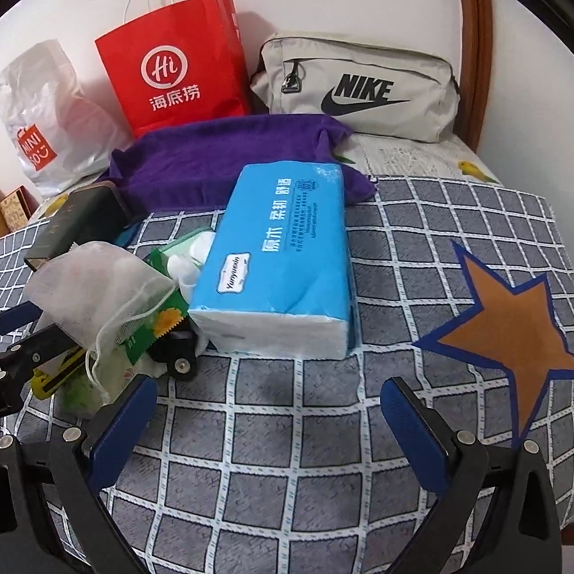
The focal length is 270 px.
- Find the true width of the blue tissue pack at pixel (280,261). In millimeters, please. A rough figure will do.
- 84 mm.
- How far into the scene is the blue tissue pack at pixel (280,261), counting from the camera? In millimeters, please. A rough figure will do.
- 150 mm.
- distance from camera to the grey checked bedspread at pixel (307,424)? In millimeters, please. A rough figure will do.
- 152 mm.
